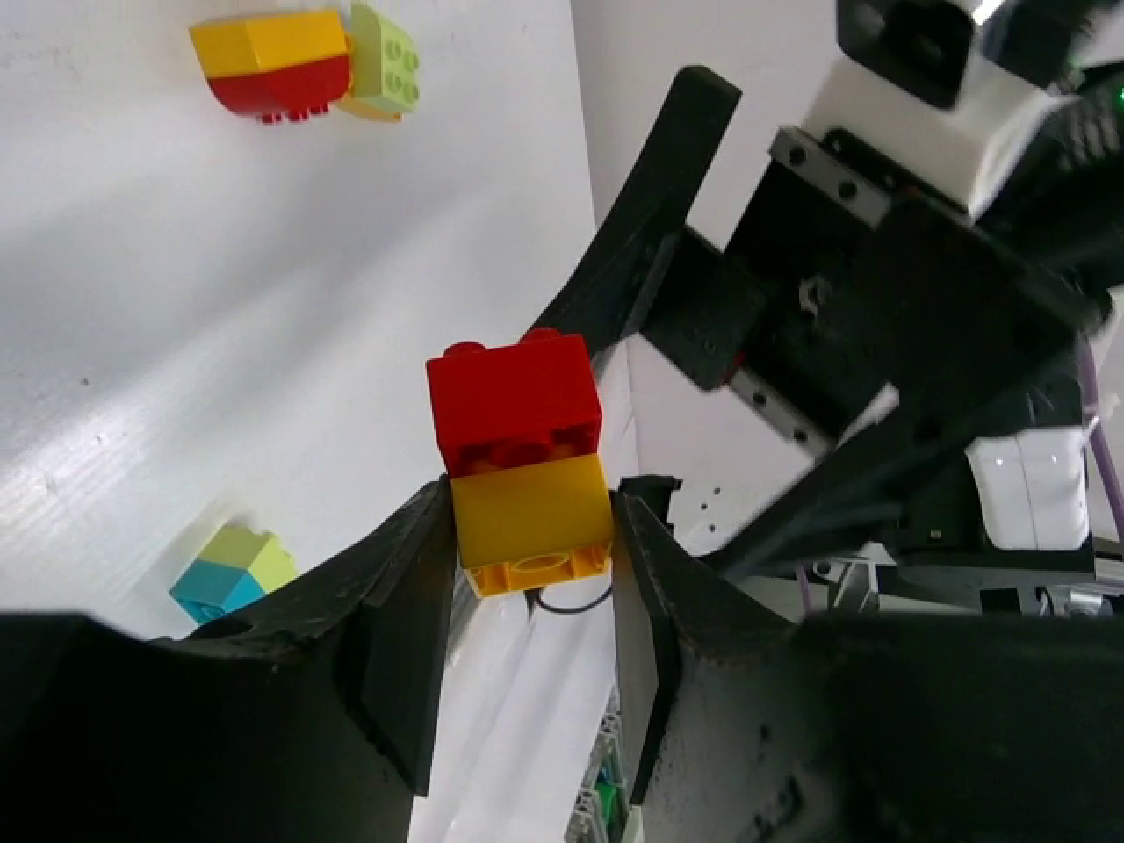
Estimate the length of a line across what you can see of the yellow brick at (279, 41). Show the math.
True span ≈ 6.9 cm
Edge pixels: (197, 51), (344, 34)
Span in the image = sqrt((344 - 197)^2 + (51 - 34)^2) = 148 px
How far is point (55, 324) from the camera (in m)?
0.249
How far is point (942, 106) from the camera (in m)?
0.184
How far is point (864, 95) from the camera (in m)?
0.196
